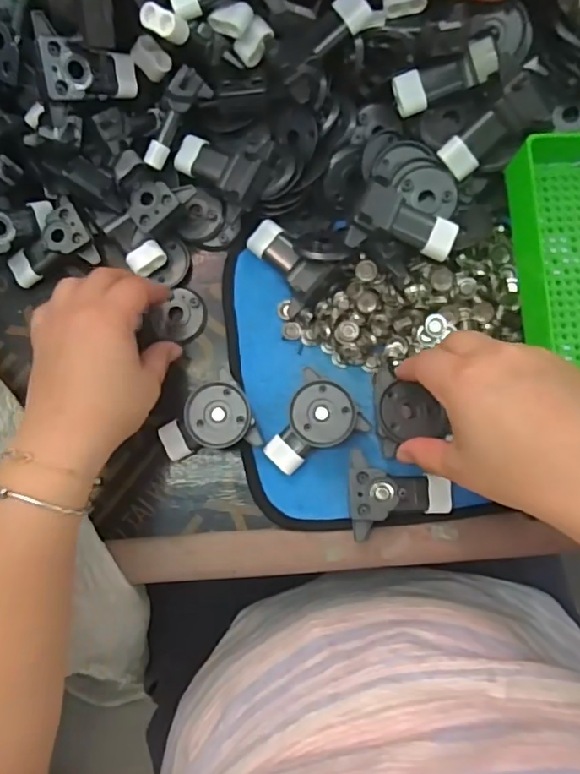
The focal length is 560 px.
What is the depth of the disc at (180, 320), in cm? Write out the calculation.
Endpoints: (157, 339), (201, 298)
True size ≈ 4.3 cm
Size in the image = sqrt((201 - 157)^2 + (339 - 298)^2) = 60 px
Depth = focal length * true size / size in the image = 560 * 4.3 / 60 = 40.1 cm
